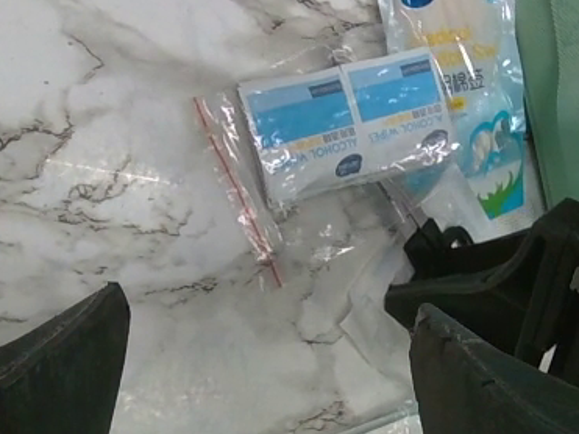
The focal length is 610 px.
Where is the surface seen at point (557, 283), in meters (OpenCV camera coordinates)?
(0.086, 0.021, 0.194)

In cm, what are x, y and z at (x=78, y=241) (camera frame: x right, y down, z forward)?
(-7.6, 0.9, 22.0)

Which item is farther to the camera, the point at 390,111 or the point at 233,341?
the point at 390,111

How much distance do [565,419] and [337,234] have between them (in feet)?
0.701

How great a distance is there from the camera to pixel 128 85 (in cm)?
23.1

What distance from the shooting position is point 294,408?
0.903 feet

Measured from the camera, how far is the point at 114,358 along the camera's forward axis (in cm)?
15.7

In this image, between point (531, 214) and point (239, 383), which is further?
point (531, 214)

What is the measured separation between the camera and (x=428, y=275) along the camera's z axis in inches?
11.97

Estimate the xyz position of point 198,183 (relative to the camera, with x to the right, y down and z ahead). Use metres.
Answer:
(-0.037, -0.013, 0.248)

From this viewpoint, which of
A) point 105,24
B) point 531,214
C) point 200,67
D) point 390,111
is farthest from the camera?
point 531,214

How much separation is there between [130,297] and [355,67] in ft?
0.458

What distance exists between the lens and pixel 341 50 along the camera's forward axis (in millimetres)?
292

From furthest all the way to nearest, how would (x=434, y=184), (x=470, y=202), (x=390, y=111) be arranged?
(x=470, y=202), (x=434, y=184), (x=390, y=111)

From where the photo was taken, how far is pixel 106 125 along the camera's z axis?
22.6 centimetres

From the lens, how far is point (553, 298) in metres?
0.197

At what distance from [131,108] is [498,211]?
0.220 metres

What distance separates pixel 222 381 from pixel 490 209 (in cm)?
18.5

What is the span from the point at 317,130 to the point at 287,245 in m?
0.052

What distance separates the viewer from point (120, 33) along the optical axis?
23.0cm

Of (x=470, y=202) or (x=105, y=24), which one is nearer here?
(x=105, y=24)

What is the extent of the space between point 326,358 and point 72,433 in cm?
17.8

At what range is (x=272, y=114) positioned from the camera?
0.841ft
